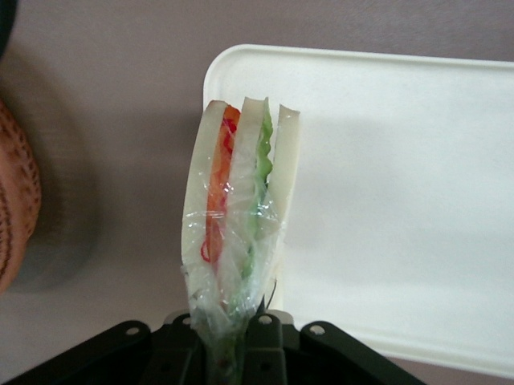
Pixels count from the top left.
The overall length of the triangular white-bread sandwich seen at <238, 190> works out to 12.1cm.
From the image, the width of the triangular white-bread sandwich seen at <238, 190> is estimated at 4.8cm.
